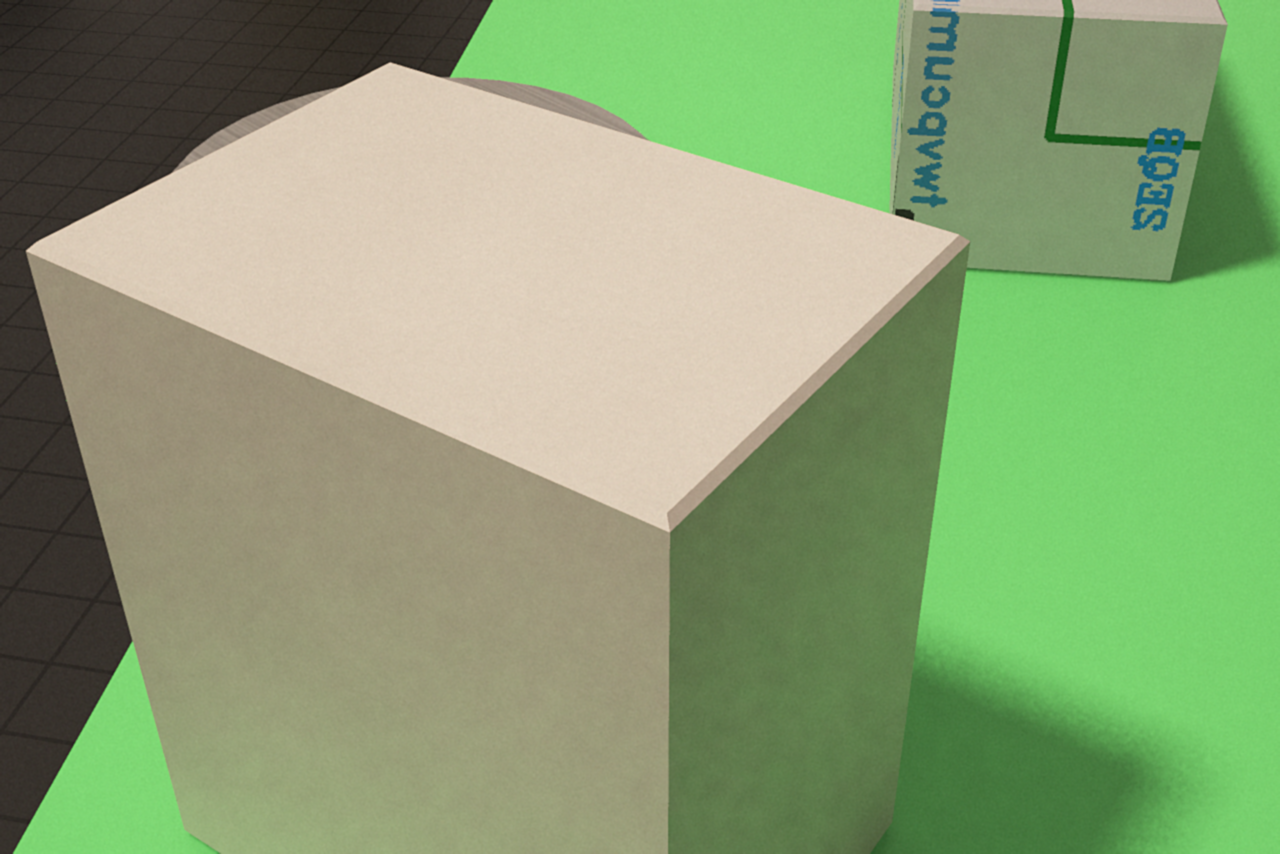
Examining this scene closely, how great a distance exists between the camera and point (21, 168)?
1.085 feet

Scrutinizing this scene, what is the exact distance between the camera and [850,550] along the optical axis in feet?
0.46

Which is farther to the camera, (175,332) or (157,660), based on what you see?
(157,660)

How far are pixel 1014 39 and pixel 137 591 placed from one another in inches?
6.79

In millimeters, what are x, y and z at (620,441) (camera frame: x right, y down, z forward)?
(-1, 1, 115)

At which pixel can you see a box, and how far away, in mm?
(1053, 128), 271 mm

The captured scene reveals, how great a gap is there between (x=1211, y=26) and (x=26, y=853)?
21.3cm

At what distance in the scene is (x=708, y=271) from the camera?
0.14 metres

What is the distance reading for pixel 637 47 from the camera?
37.3 cm

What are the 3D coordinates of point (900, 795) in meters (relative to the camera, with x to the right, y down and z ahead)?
(0.032, 0.045, 0.191)

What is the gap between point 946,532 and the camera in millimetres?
230

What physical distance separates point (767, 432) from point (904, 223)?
0.03 meters

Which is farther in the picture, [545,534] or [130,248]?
[130,248]

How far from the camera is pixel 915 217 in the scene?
28.4 centimetres

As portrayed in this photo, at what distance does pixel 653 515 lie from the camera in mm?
109

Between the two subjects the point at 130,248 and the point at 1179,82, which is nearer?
the point at 130,248

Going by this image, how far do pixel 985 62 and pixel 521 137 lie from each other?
13.4cm

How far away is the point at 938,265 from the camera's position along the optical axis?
13.6cm
